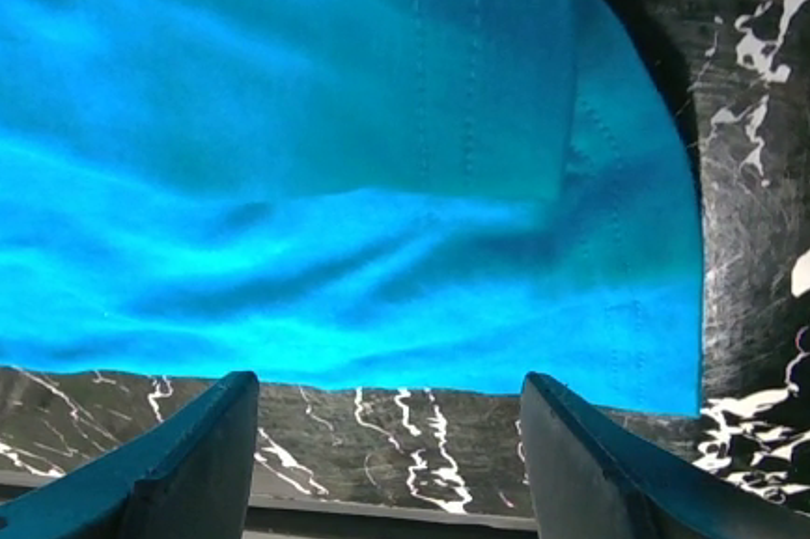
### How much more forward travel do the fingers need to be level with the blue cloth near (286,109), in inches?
Around 0.4 in forward.

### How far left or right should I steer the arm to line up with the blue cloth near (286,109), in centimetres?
1.5 cm to the left, more or less.

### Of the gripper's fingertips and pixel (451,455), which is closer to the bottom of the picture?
Pixel (451,455) is nearer the bottom of the picture than the gripper's fingertips.

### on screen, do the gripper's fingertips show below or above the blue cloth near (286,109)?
In the picture, the gripper's fingertips are below the blue cloth near (286,109).

